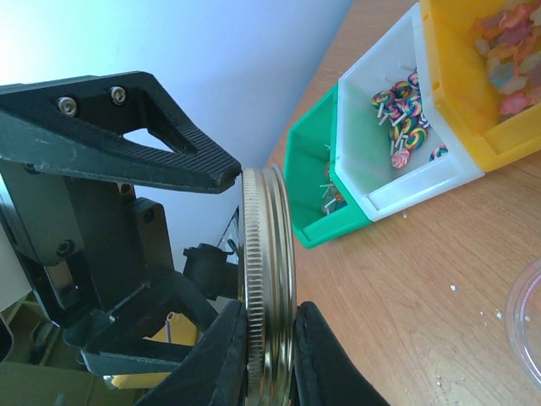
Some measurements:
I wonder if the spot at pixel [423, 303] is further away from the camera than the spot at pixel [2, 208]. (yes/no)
Yes.
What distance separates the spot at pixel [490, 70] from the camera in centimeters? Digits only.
29.4
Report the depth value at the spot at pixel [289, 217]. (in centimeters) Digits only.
9.1
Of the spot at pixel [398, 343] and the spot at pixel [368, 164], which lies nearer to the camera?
spot at pixel [398, 343]
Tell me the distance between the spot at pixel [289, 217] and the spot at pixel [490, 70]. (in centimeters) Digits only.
30.5
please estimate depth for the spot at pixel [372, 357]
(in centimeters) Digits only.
32.6
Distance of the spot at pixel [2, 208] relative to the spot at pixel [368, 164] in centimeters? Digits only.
32.1
